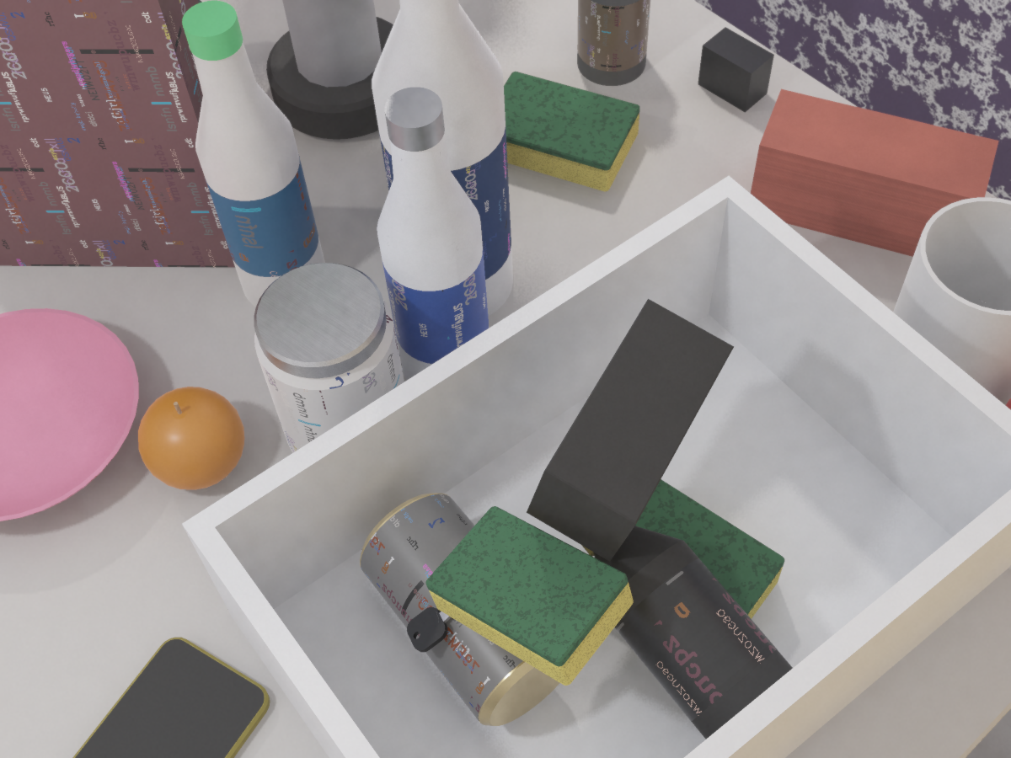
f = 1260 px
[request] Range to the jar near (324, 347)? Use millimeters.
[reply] 701 mm
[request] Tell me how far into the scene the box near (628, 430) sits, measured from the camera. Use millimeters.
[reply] 631 mm
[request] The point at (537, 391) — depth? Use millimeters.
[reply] 772 mm
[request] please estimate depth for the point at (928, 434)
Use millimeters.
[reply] 720 mm
